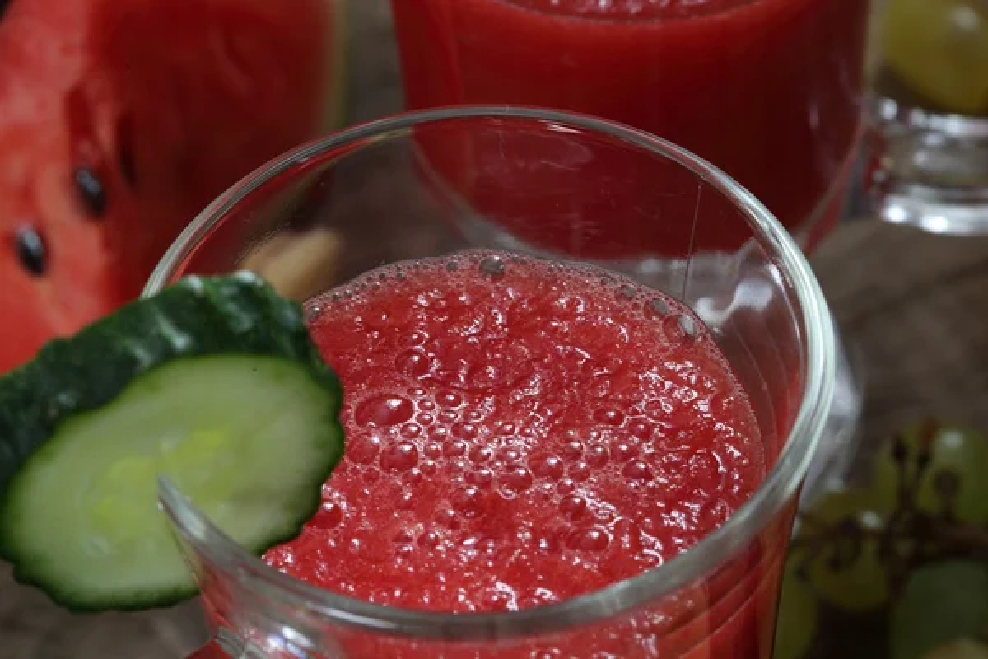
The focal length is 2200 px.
| 3D distance between the second glass rim at [596, 600] and the green grape at [843, 551] | 4.5 inches |
| true width of the second glass rim at [596, 600] | 2.9 inches |
| the second glass rim at [596, 600] distance from lens | 9.1 inches |
| the green grape at [843, 551] depth (from camera) | 13.2 inches |
